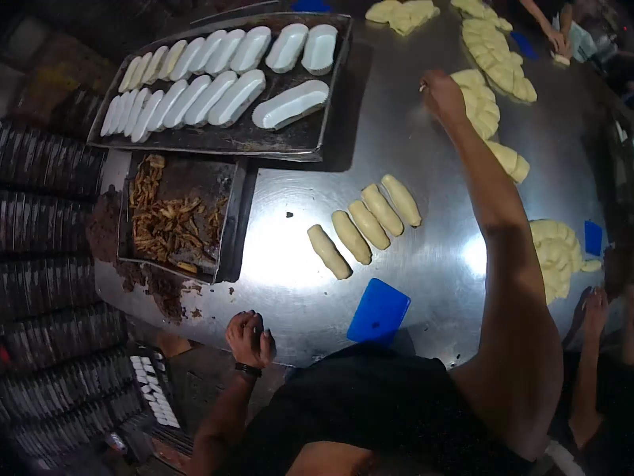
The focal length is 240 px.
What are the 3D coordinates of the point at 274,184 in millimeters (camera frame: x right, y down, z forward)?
(-89, -111, 497)

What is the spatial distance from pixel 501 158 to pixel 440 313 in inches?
14.09

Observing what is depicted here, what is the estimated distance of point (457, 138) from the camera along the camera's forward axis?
31.6cm

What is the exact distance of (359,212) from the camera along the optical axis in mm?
459

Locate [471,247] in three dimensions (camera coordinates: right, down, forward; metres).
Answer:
(0.313, 0.020, 0.424)

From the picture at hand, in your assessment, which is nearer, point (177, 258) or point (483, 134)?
point (483, 134)

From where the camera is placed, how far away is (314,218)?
47.8cm

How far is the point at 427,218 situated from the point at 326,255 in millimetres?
212

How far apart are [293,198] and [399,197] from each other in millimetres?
208

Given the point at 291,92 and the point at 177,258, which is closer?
the point at 291,92

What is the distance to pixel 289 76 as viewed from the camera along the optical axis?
1.454 feet

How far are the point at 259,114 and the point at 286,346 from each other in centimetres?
46.7

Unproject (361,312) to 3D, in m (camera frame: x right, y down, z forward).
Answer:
(0.087, 0.146, 0.454)

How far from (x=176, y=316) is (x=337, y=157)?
0.53 m

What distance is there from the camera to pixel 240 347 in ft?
1.46

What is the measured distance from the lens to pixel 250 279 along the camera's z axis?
496 mm

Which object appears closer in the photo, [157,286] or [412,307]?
[412,307]

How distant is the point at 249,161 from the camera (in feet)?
1.61

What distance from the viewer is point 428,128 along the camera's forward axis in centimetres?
44.8

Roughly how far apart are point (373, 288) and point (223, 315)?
0.33 m

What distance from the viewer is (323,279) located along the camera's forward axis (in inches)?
18.38
